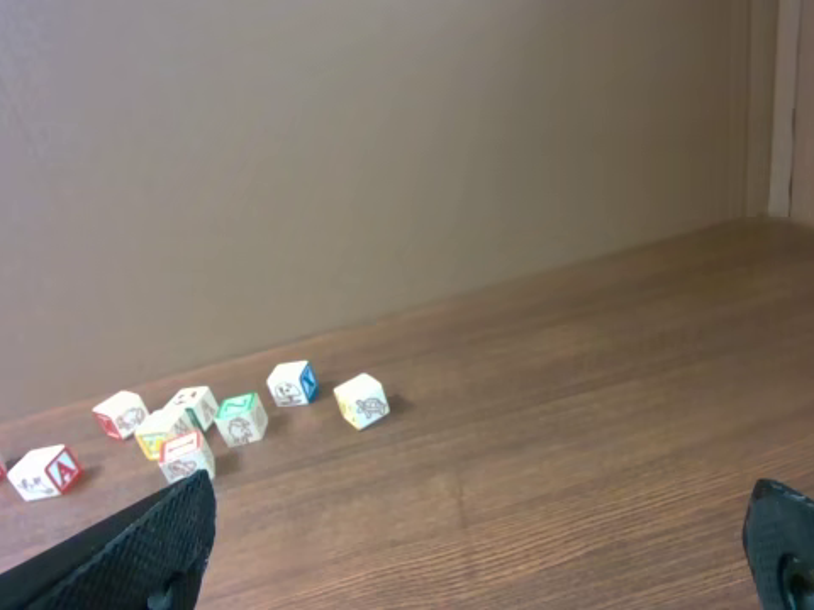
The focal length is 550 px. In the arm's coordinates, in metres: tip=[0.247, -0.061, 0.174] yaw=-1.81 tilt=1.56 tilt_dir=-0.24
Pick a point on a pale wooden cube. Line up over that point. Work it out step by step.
Pale wooden cube: at (241, 415)
Spot straight below the gripper: below the image
Offset right in the image ≈ -0.230 m
Offset up in the image ≈ 0.295 m
Image right, in the arm's axes = (cos(yaw), sin(yaw)) = (cos(-1.81), sin(-1.81)) = (-0.237, -0.972)
Image up, in the arm's axes = (-sin(yaw), cos(yaw)) = (0.972, -0.237)
Move = offset right · image right + offset up · image up = -0.230 · (-0.237, -0.972) + 0.295 · (0.972, -0.237) = (0.341, 0.154) m
Target = tip + move = (0.247, -0.061) + (0.341, 0.154) = (0.588, 0.093) m
Length of the move = √(0.341² + 0.154²) = 0.374 m
Lined up before moving (within 0.02 m)? 0.374 ≥ 0.02, so no
